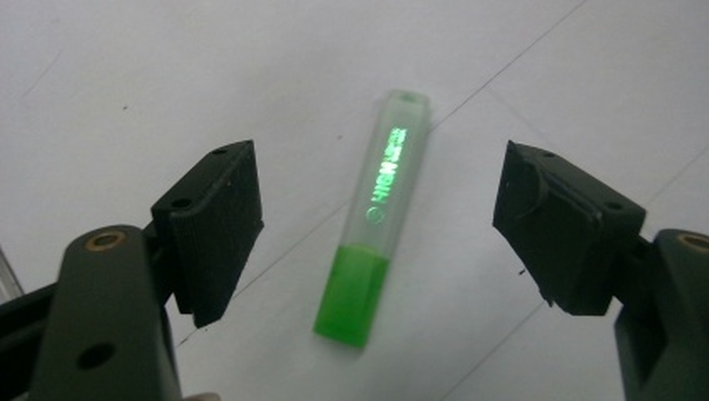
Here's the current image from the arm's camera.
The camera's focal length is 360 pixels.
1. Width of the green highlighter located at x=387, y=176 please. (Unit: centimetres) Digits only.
2.5
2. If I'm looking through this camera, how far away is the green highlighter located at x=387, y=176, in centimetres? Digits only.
17.0
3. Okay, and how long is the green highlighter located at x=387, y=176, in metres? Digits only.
0.118
